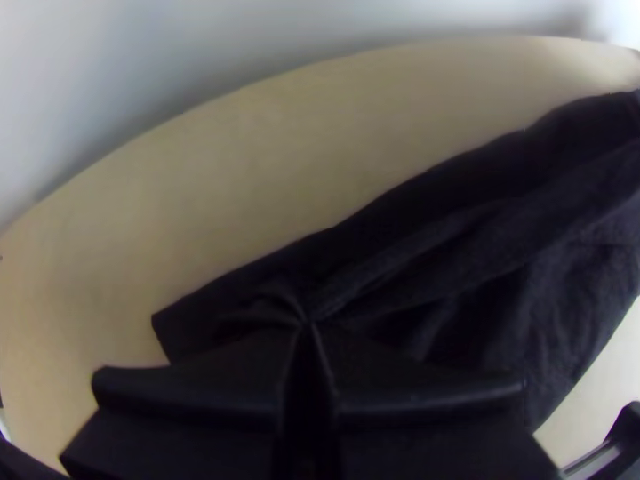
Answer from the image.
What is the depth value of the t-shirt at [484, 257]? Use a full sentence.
From where the picture was taken, the t-shirt at [484, 257] is about 12.7 centimetres away.

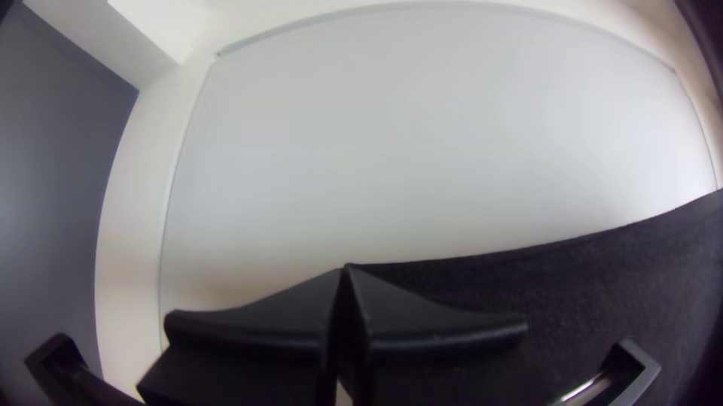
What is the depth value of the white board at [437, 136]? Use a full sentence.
From where the picture was taken, the white board at [437, 136] is about 38.3 centimetres away.

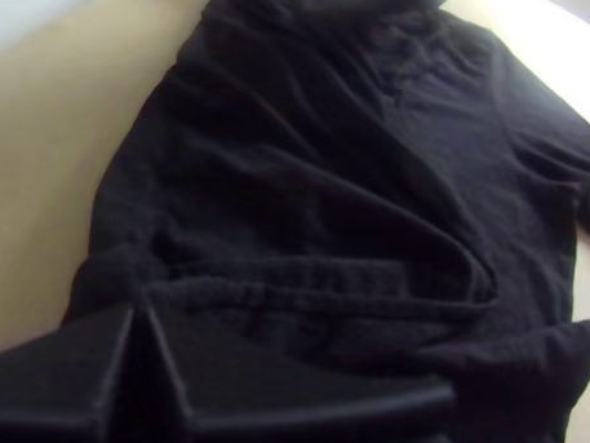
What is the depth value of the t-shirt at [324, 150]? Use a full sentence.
From where the picture was taken, the t-shirt at [324, 150] is about 28.2 centimetres away.

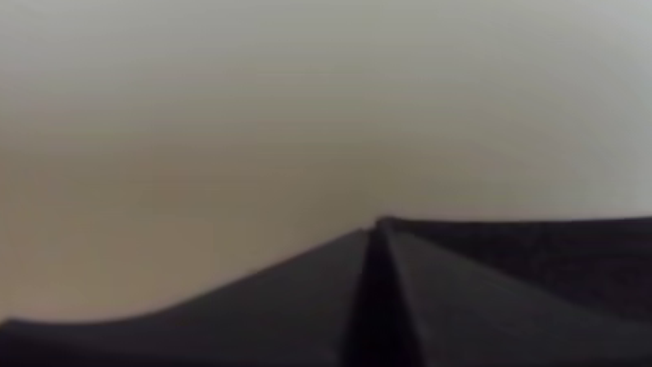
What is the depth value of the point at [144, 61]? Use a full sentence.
From where the picture was taken, the point at [144, 61] is about 49.1 centimetres away.

